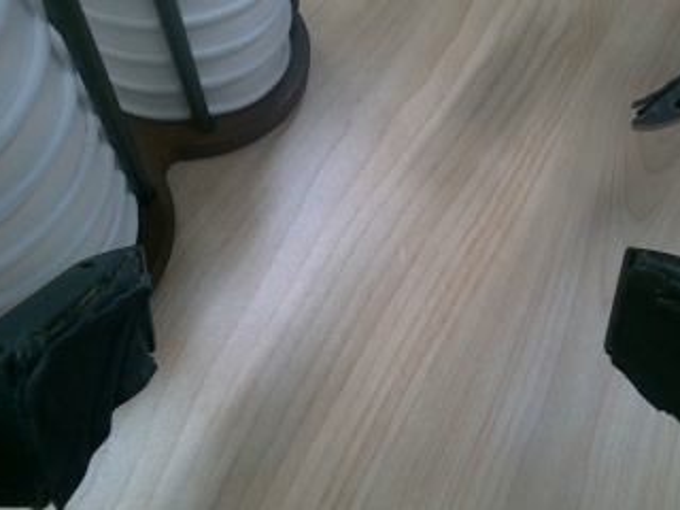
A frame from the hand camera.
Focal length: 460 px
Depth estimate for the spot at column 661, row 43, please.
25.0 cm
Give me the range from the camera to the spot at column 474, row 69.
22.5 cm
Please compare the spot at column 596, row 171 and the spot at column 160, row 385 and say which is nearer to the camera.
the spot at column 160, row 385
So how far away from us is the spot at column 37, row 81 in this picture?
9.2 cm
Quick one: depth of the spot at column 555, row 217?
19.7 cm
